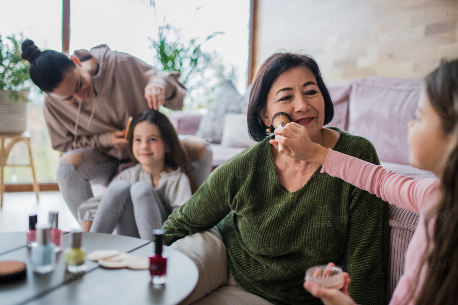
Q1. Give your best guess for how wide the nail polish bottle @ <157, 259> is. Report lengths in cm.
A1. 2.9 cm

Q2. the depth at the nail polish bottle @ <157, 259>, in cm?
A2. Close to 76.7 cm.

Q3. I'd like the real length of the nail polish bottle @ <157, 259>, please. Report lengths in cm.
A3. Looks like 9.2 cm.

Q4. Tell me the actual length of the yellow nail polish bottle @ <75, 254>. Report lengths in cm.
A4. Best guess, 7.3 cm.

